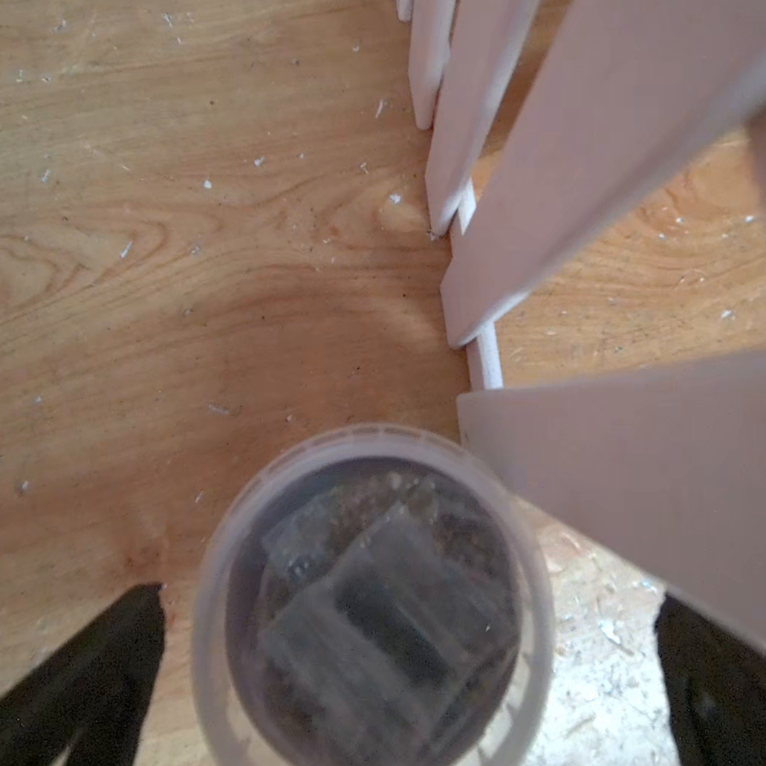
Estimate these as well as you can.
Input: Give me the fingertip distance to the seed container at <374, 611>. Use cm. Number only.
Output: 0.6
